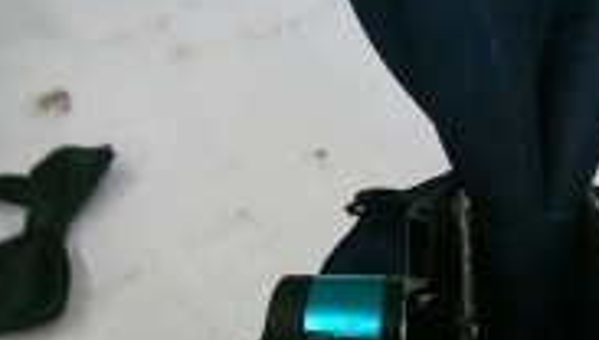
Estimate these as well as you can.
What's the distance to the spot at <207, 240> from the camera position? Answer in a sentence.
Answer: The photo places the spot at <207, 240> at a depth of 12.9 inches.
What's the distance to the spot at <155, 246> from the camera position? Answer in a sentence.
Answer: The photo places the spot at <155, 246> at a depth of 13.0 inches.
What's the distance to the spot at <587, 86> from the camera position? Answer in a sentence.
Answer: The photo places the spot at <587, 86> at a depth of 3.8 inches.
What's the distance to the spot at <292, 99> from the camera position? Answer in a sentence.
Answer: The photo places the spot at <292, 99> at a depth of 15.4 inches.
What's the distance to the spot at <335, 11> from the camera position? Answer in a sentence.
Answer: The photo places the spot at <335, 11> at a depth of 17.7 inches.
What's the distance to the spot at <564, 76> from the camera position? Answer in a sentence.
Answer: The photo places the spot at <564, 76> at a depth of 3.9 inches.
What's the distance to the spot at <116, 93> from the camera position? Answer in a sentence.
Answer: The photo places the spot at <116, 93> at a depth of 16.5 inches.
